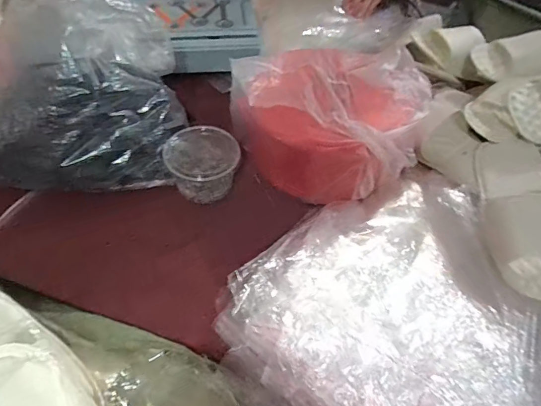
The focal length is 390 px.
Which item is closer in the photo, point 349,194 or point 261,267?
point 261,267

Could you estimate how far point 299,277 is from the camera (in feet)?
1.555

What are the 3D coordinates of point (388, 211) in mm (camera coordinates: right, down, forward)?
(179, 12, 593)

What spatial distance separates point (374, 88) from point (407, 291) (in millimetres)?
286

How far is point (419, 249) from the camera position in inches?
21.52

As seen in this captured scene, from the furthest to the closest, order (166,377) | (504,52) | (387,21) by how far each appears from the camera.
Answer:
(387,21) → (504,52) → (166,377)

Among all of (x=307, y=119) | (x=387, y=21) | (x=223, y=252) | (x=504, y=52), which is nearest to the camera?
(x=307, y=119)

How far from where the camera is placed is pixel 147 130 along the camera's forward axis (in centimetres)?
60.2

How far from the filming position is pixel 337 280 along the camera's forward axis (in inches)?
18.43

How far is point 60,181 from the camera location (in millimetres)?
564

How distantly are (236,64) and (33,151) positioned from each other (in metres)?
0.328

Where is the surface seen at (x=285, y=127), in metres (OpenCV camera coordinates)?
(0.021, -0.107, 0.555)

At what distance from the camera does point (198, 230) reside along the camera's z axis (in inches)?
23.52

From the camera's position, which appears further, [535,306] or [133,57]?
[133,57]

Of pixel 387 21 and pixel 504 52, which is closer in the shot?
pixel 504 52

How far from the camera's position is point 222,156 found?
1.977 ft

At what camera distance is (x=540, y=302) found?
49.5cm

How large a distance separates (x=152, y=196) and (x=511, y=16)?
1.031m

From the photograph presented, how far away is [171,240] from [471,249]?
0.433m

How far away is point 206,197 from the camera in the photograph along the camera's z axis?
2.015 ft

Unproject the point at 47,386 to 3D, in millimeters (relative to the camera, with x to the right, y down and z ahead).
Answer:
(-221, 182, 387)

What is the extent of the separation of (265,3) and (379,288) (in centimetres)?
73.3

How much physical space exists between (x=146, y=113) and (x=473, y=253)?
52.2 cm
